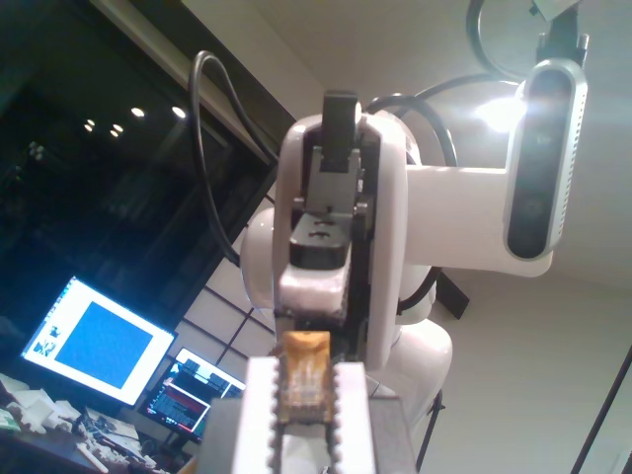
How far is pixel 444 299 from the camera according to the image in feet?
12.00

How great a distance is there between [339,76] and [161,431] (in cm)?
183.0

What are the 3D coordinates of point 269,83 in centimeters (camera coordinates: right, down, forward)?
(-23.5, -77.0, 294.3)

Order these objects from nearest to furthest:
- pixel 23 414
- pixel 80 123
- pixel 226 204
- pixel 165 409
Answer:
pixel 23 414 → pixel 165 409 → pixel 80 123 → pixel 226 204

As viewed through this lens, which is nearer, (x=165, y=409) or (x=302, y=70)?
(x=165, y=409)

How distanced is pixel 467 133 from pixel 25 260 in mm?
2067

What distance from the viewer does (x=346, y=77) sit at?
2970 millimetres

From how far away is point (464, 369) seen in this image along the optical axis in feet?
11.18

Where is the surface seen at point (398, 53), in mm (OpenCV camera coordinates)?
(351, -810, 2612)

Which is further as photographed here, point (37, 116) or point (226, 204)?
point (226, 204)

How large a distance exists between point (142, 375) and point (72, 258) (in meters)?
0.85

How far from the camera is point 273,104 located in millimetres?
3001

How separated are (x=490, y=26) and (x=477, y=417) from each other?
2000 mm

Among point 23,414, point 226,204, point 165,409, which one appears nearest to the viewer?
point 23,414

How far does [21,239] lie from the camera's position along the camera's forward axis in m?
2.69

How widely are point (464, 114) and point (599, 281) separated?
129.9 cm

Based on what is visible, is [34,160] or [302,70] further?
[302,70]

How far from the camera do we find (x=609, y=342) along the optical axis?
303.3 centimetres

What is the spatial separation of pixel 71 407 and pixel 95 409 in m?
0.19

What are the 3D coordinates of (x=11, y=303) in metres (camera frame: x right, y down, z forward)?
(-1.340, 0.272, 2.663)

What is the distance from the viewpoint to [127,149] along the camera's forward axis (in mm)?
2896

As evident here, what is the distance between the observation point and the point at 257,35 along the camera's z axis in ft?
9.51

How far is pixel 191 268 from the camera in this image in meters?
3.08
